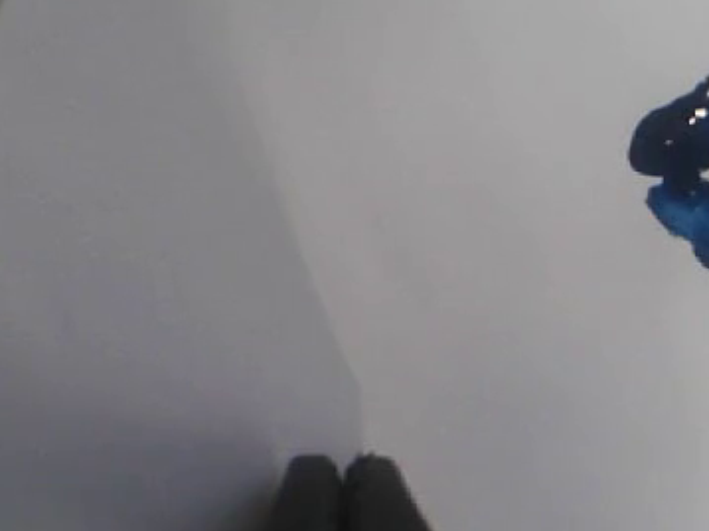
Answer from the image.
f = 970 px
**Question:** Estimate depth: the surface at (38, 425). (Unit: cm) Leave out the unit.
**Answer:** 10.4

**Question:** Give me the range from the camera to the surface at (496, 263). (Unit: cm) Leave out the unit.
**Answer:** 13.9

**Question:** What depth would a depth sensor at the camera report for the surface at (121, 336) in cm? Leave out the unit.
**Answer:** 10.8

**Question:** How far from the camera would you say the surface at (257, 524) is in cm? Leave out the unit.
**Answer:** 12.2

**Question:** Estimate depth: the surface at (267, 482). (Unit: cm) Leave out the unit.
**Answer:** 12.2

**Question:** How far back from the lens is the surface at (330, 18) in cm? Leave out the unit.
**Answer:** 11.7

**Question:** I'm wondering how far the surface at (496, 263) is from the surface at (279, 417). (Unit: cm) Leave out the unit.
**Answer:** 4.0

